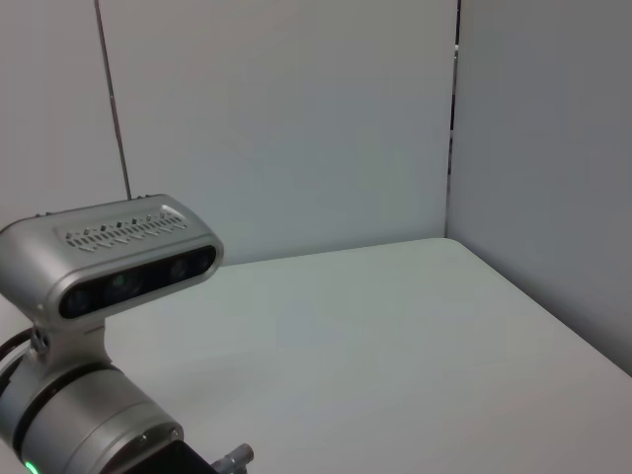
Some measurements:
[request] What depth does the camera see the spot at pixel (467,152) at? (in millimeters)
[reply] Somewhere near 727 mm.
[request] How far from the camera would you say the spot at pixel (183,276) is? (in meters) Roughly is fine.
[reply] 0.24 m, roughly.
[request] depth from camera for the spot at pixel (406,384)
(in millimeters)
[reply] The spot at pixel (406,384) sits about 486 mm away.
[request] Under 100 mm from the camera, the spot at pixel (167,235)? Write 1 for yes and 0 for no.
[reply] 0
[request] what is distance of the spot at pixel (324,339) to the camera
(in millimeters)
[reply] About 549 mm from the camera.
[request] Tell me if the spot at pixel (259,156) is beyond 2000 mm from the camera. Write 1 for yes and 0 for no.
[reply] 0
